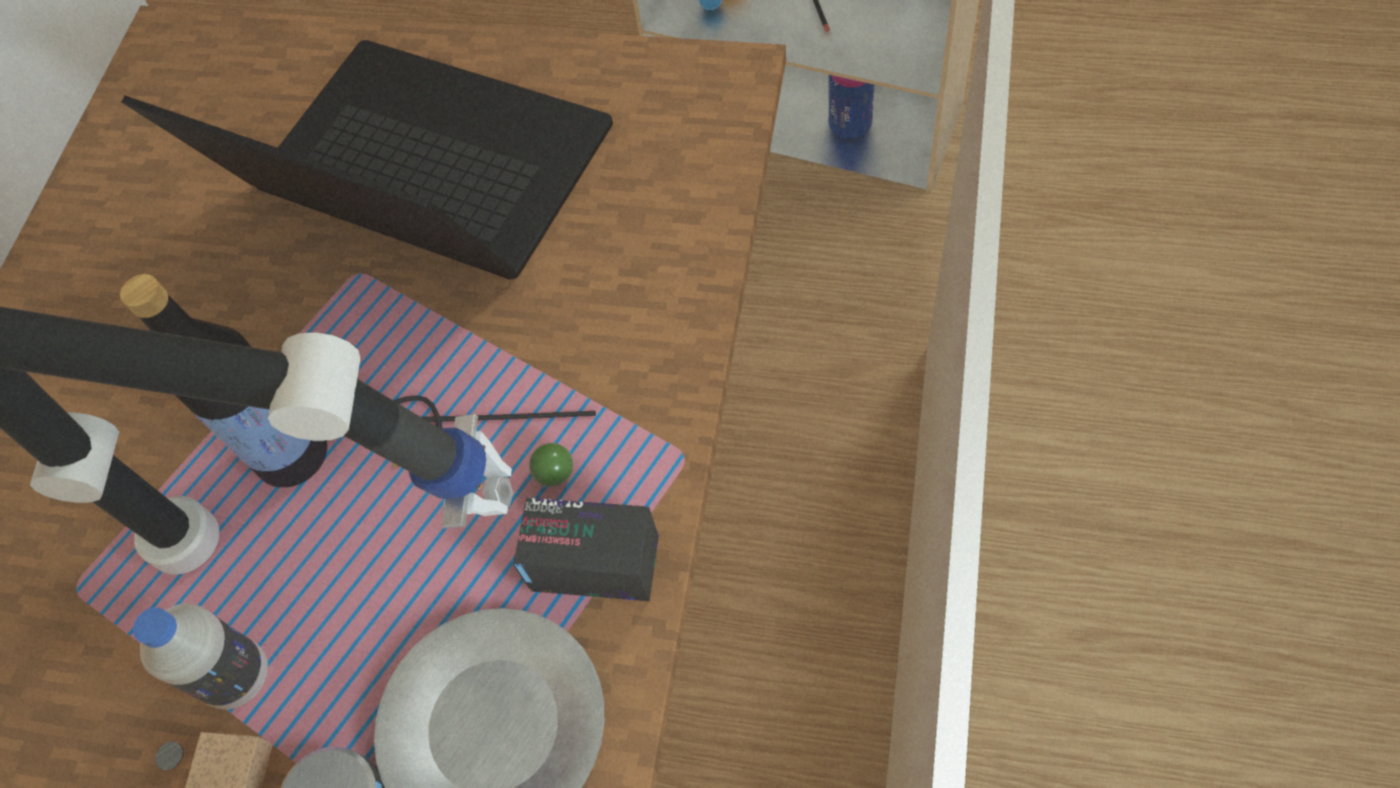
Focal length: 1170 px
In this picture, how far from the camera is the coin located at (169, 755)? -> It's 1045 millimetres away.
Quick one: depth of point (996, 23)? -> Estimated at 1085 millimetres.
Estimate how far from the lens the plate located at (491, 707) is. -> The camera is 1037 millimetres from the plate located at (491, 707).
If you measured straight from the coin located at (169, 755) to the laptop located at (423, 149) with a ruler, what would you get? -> Looks like 691 millimetres.
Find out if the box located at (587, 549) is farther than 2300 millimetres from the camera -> nope
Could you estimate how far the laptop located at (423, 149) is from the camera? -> 1341 millimetres or so.
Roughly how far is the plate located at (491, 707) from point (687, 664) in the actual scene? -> My estimate is 736 millimetres.
